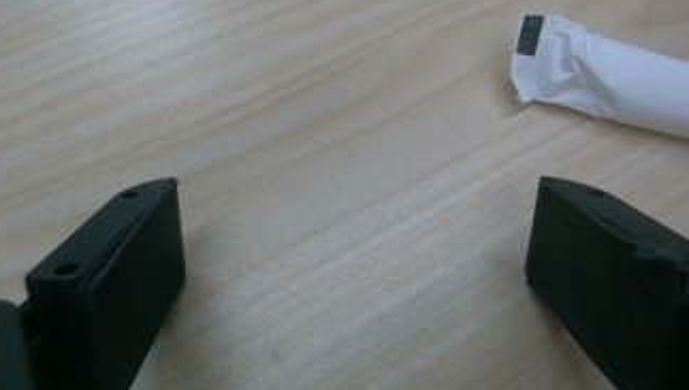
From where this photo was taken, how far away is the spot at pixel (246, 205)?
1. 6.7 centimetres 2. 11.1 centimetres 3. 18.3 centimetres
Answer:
2
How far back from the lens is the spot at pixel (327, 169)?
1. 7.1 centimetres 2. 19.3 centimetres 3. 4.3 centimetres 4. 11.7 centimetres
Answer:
4
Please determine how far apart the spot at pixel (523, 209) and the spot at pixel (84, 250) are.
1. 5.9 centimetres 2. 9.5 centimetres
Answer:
2
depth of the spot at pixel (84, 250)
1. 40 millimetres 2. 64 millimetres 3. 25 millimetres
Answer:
2
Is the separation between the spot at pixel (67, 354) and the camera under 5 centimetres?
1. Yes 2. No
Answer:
2
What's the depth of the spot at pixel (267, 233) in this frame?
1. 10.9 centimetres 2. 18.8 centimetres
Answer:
1
